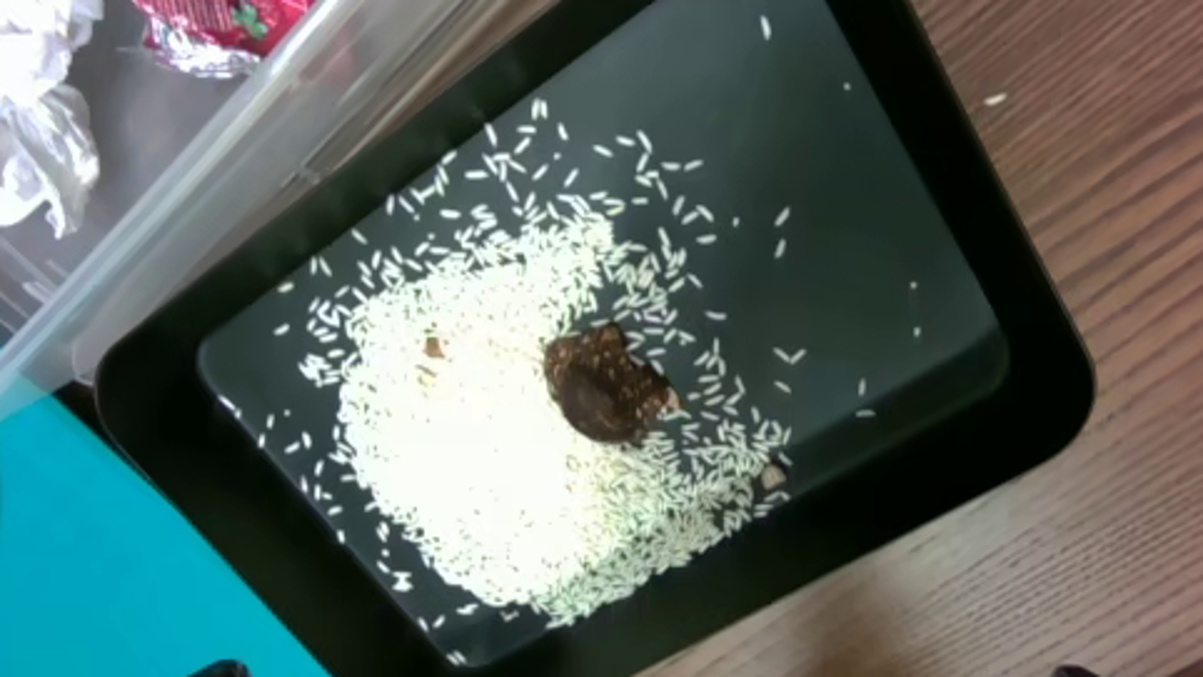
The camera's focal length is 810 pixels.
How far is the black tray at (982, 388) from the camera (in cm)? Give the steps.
Physical size: about 19.7 cm
Edges: (446, 95), (720, 626)
Size in pixels = sqrt((720 - 446)^2 + (626 - 95)^2) = 598 px
Distance = focal length * physical size / size in pixels = 810 * 19.7 / 598 = 26.7 cm
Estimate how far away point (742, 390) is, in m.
0.283
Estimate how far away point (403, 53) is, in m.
0.248
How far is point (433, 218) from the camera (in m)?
0.268
